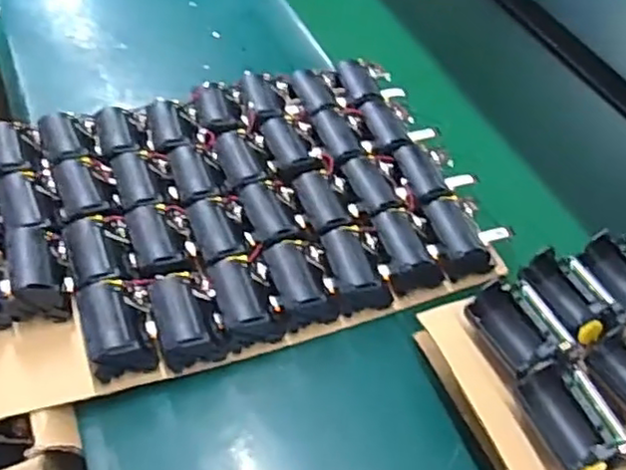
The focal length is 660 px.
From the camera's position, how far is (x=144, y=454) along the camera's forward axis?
484 mm

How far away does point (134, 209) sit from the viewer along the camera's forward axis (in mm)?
557

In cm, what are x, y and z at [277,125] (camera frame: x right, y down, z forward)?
(-3.4, -10.5, 63.8)

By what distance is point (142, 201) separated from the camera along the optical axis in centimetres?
56.6

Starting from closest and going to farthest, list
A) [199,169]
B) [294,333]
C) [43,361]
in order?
[43,361] < [294,333] < [199,169]

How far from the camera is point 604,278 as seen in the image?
523mm

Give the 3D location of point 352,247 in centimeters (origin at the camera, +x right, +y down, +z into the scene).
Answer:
(3.3, 1.0, 55.1)

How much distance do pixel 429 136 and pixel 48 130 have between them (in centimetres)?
37.4

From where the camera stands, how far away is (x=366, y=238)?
574mm

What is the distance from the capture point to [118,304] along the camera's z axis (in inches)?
19.32

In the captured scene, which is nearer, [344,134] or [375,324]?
[375,324]

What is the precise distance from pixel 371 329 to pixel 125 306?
20.0 cm

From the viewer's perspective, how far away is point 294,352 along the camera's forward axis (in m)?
0.538

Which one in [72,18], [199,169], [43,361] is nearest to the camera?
[43,361]

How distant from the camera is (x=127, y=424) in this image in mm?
492

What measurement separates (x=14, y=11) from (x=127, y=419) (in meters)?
0.574

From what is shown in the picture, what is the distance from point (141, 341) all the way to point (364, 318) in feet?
0.609

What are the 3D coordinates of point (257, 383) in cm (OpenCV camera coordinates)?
(-4.4, 11.8, 52.4)

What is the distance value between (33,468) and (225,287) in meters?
0.182

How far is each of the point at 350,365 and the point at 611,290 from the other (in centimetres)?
20.9

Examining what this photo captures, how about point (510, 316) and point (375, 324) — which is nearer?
point (510, 316)

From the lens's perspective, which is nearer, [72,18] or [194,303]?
[194,303]

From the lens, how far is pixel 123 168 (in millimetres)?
593
